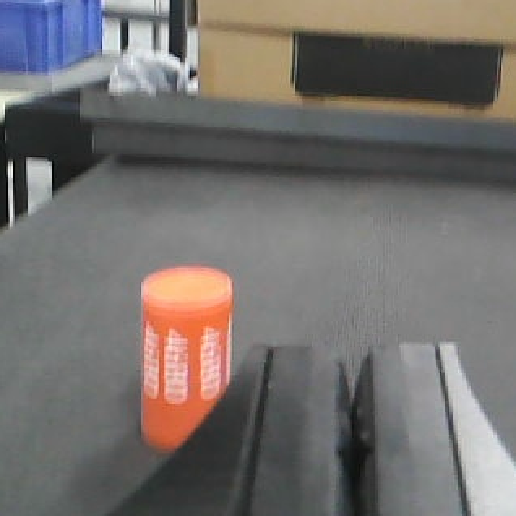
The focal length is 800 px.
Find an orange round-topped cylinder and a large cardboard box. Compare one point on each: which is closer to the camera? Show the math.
Orange round-topped cylinder: pixel (185, 301), depth ≈ 40.0 cm
Large cardboard box: pixel (498, 2), depth ≈ 91.4 cm
Depths: 40.0 < 91.4
Answer: orange round-topped cylinder
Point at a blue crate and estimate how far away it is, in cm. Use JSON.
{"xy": [26, 25], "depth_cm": 154.4}
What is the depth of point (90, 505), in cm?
37.3
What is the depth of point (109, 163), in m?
0.972
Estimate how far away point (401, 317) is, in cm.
58.2
